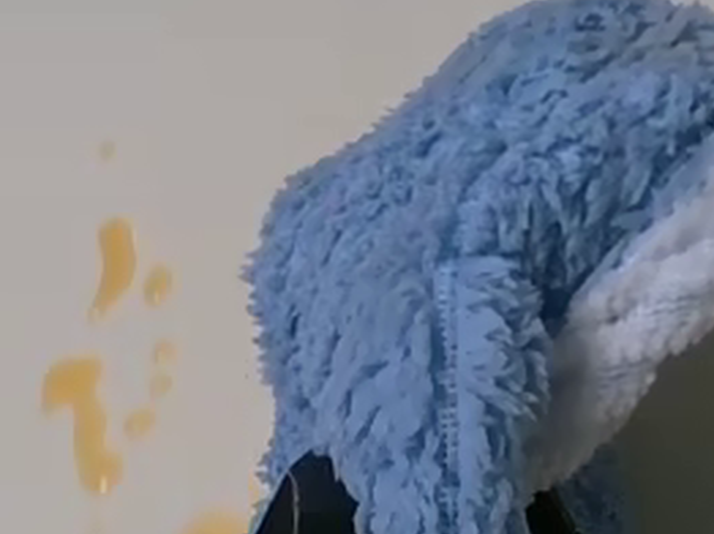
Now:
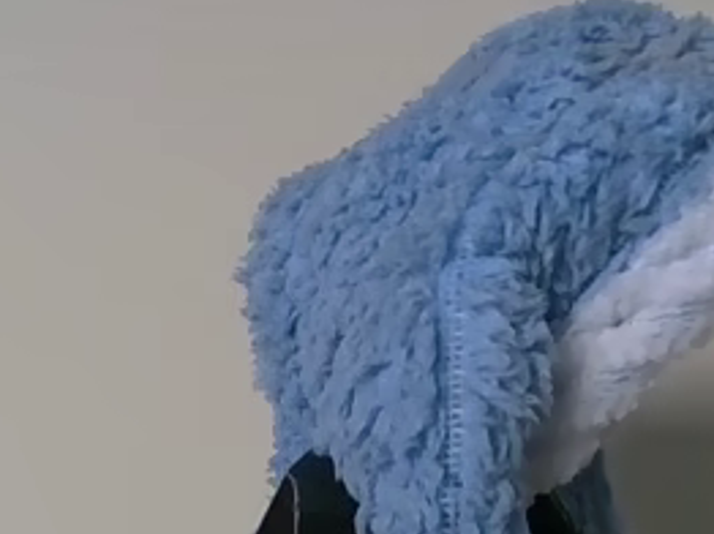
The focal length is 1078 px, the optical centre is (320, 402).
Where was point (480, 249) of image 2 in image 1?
moved
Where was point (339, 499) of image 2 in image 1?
on the gripper
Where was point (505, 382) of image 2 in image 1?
moved
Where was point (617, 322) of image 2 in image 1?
moved
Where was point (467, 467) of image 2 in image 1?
moved
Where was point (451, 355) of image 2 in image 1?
moved
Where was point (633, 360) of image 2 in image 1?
moved
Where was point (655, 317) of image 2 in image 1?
moved
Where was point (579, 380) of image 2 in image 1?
moved
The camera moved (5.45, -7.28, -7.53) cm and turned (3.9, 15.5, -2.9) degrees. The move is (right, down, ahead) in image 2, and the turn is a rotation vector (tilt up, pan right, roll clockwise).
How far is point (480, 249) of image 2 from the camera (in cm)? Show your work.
Match in image 1: it moved, so can't triangulate
Estimated depth ~ 9.4 cm
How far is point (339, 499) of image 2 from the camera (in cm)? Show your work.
Match in image 1: it moves with the camera, so can't triangulate
Estimated depth ~ 9.9 cm
